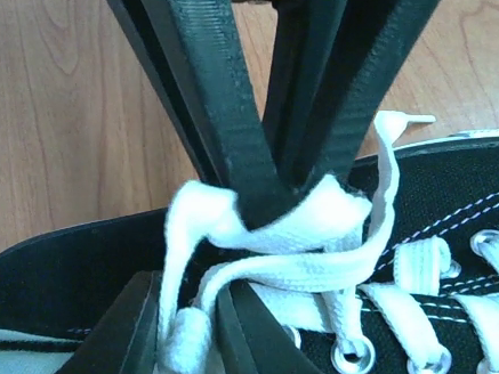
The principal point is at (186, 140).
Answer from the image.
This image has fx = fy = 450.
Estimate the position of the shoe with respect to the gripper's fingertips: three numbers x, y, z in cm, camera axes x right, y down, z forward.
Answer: (5.2, 0.3, 0.4)
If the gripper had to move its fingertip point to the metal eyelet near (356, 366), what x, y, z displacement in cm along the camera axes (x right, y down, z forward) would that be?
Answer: (3.7, 1.6, 0.4)
